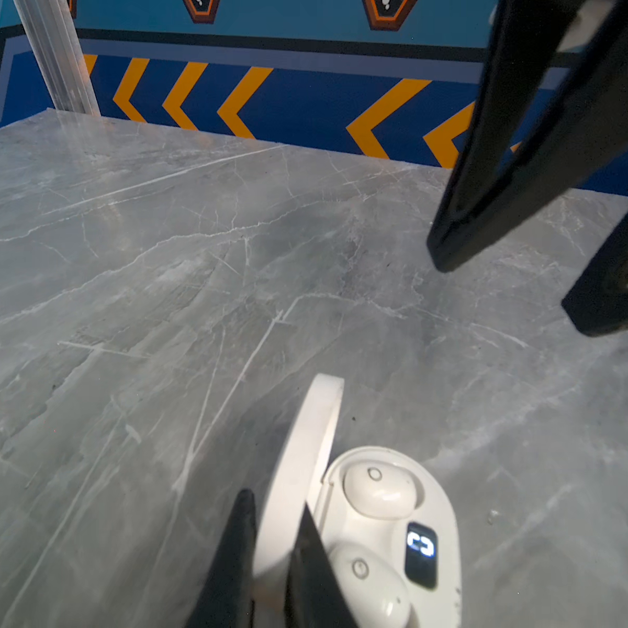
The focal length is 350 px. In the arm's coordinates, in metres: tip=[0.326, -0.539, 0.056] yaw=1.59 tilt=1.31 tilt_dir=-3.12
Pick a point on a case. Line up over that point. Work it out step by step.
Case: pixel (443, 503)
Where the gripper would land: (267, 510)
Gap right in the image ≈ 0.053 m
Gap up in the image ≈ 0.006 m
Image right, in the arm's axes = (cos(yaw), sin(yaw)) = (cos(1.59), sin(1.59)) = (-0.019, 1.000)
Image up, in the arm's axes = (-sin(yaw), cos(yaw)) = (-1.000, -0.019)
Move = gap right * image right + gap up * image up = 0.053 * (-0.019, 1.000) + 0.006 * (-1.000, -0.019) = (-0.007, 0.053) m
Target = tip + move = (0.326, -0.539) + (-0.007, 0.053) = (0.319, -0.486) m
Length of the move = sqrt((-0.007)^2 + 0.053^2) = 0.053 m
Lined up to begin with (within 0.02 m)? 0.053 >= 0.02, so no
